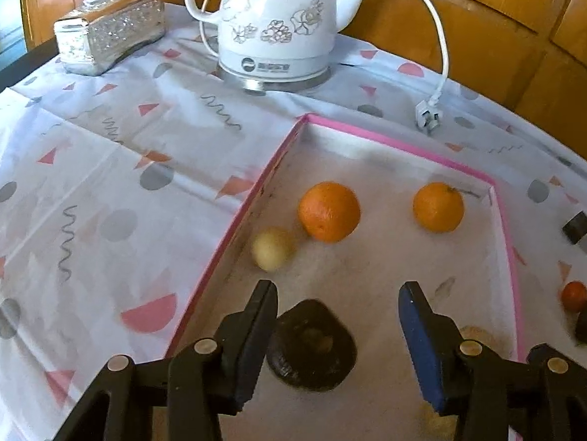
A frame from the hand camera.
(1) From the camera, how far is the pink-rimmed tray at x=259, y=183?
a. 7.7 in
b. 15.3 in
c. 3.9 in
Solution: a.
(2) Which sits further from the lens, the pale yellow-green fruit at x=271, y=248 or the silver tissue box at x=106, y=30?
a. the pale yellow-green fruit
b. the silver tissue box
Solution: b.
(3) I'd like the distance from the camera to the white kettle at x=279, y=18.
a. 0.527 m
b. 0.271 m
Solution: b.
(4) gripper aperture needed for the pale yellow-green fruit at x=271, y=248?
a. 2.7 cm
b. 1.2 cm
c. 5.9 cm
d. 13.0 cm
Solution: a.
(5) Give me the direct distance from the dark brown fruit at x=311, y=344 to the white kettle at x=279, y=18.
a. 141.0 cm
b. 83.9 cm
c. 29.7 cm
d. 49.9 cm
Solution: c.
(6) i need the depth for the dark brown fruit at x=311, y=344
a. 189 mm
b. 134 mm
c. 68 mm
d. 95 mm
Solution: b.
